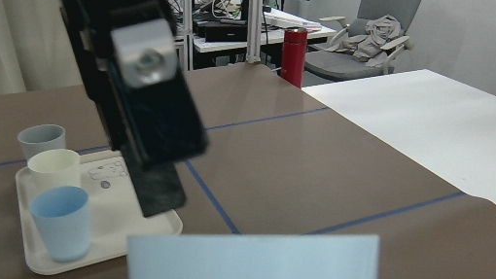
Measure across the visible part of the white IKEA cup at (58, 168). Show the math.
Real size ~ 6.9 cm
Edges: (30, 173), (78, 165)
Size in the image = sqrt((78 - 30)**2 + (173 - 165)**2) = 49 px
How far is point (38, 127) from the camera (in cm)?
77.5
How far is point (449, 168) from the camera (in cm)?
102.4
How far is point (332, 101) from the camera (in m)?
1.372
